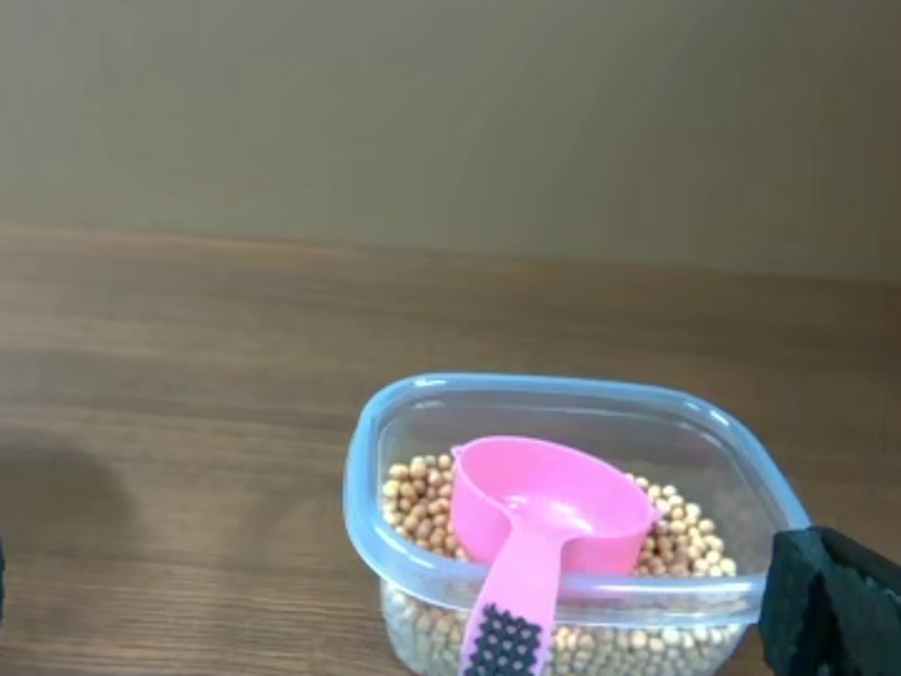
**Distance from the jaw tips to the scoop along the approach axis?**
about 0.181 metres

**What side-to-side motion aligns the claw with the scoop?**
0.065 metres to the right

